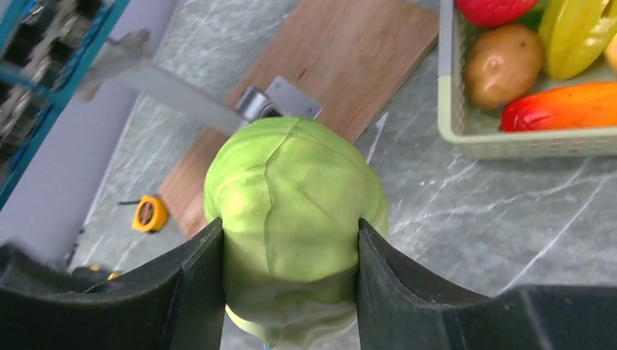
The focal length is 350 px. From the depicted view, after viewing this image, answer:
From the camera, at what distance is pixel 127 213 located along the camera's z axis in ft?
2.01

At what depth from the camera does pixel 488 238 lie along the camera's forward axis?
33.5cm

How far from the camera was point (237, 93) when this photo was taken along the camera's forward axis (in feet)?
1.77

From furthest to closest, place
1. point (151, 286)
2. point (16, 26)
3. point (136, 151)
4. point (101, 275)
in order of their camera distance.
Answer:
point (136, 151) > point (101, 275) > point (16, 26) > point (151, 286)

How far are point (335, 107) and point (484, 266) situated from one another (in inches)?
9.71

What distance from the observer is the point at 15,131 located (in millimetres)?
198

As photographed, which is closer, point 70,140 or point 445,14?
point 445,14

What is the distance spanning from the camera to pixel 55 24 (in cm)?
18.2

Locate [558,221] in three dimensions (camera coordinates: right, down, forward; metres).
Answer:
(0.226, 0.042, 0.312)

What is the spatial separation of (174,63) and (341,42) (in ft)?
1.18

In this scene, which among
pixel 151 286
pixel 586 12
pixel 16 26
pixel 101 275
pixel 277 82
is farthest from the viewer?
pixel 101 275

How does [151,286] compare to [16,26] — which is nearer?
[151,286]

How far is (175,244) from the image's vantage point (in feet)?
1.76

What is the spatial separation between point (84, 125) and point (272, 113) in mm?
464

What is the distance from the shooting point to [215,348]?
4.48 inches

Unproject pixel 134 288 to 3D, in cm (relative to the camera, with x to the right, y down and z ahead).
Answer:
(-3.7, 2.4, 7.2)

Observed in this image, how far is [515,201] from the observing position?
0.33m

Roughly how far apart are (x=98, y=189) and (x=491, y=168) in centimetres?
70.8

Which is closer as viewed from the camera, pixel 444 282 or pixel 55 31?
pixel 444 282

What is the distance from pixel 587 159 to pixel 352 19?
12.42 inches

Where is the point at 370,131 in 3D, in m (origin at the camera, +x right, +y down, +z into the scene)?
(0.076, -0.053, 0.426)

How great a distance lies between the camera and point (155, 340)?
0.07 m

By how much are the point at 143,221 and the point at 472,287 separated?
0.48 m
